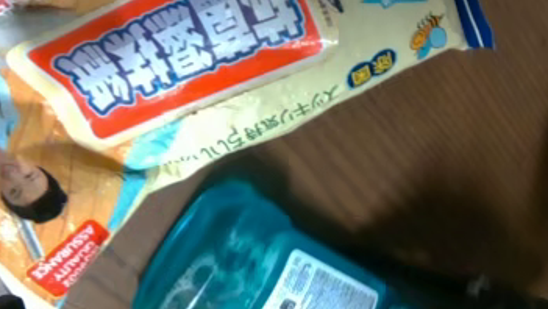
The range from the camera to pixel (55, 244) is 165 mm.
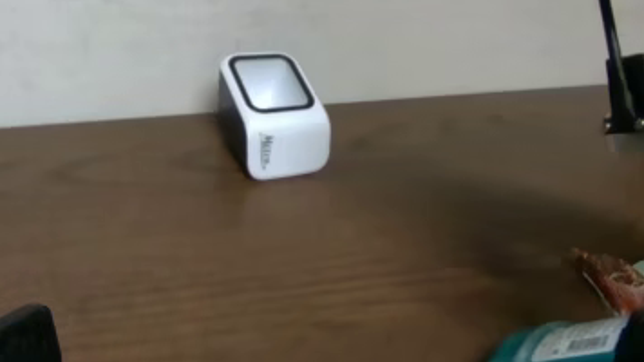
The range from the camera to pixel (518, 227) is 566 mm.
